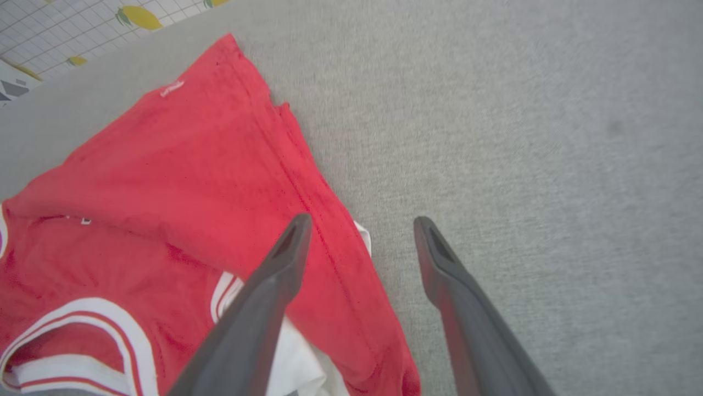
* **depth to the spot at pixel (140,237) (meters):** 0.193
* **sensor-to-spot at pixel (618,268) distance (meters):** 0.125
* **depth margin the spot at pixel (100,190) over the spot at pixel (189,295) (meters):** 0.045
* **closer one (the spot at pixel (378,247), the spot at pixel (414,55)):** spot at pixel (378,247)
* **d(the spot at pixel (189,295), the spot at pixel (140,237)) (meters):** 0.067
